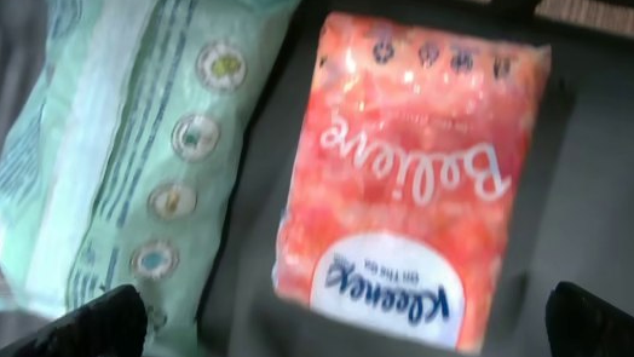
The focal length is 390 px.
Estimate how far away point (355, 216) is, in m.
0.09
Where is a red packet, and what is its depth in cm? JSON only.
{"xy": [426, 93], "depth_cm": 8.5}
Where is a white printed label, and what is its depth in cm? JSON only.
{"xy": [386, 282], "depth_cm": 9.0}
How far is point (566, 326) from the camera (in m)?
0.08
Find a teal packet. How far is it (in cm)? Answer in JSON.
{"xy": [98, 219], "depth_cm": 10.0}
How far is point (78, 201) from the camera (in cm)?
10.0
